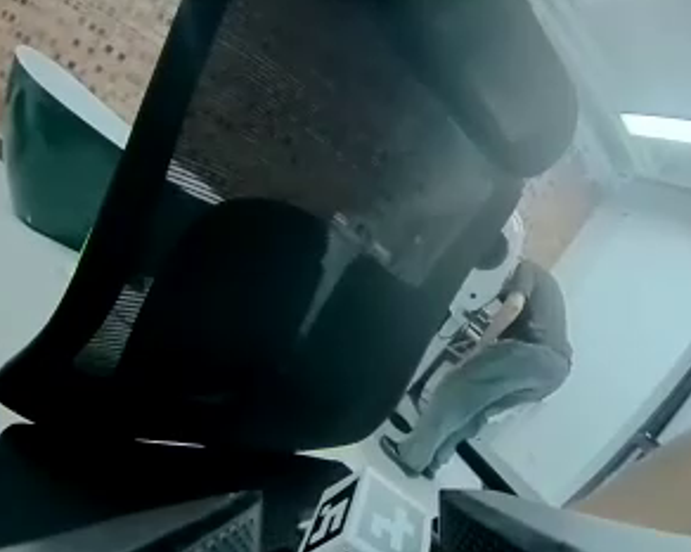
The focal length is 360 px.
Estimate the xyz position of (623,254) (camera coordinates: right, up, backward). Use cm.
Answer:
(216.2, 22.5, -239.0)

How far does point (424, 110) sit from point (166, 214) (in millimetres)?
288

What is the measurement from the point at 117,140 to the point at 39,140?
32.8 centimetres

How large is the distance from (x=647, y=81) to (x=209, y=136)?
2.877 metres

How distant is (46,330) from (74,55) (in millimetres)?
2291

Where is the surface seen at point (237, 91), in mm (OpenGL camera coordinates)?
(-88, 153, -278)

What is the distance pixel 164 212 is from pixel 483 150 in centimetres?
38.0

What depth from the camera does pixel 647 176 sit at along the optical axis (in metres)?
2.441

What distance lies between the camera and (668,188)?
7.557 feet

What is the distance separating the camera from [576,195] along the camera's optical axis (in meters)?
2.750

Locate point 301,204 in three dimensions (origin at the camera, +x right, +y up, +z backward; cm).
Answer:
(-4.2, 6.8, -34.2)

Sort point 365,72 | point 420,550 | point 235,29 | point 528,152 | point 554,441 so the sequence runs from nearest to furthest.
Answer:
point 420,550, point 235,29, point 365,72, point 528,152, point 554,441

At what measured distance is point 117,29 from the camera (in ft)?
5.367

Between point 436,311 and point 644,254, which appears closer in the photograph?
point 436,311

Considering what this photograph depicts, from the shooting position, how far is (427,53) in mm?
348

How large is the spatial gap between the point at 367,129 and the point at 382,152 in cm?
3.0

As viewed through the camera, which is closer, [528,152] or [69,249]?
[528,152]

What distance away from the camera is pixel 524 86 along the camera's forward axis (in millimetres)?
383

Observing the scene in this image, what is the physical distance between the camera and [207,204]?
292mm

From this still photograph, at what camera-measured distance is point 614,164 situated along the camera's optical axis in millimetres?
2566

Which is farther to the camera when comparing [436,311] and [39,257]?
[39,257]

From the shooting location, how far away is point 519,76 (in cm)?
37.8

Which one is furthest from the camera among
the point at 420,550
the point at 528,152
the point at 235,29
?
the point at 528,152
